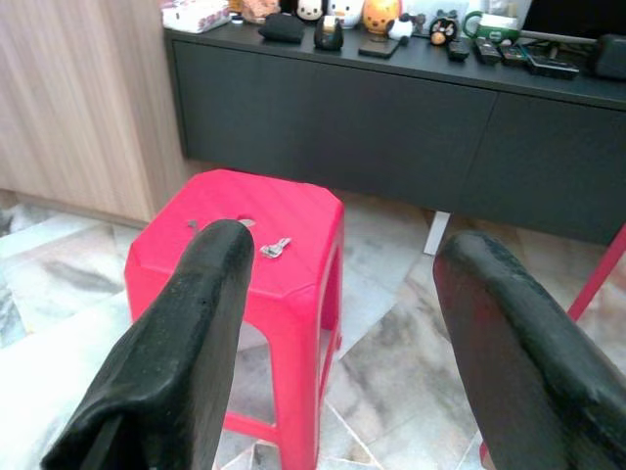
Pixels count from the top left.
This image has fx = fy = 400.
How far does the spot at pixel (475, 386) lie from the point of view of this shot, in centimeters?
8.4
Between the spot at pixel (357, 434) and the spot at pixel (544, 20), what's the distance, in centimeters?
105.5
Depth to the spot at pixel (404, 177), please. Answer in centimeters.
102.5
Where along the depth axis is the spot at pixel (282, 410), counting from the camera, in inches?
24.4
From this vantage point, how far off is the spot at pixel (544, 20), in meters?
0.968
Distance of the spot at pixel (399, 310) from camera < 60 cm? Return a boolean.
false
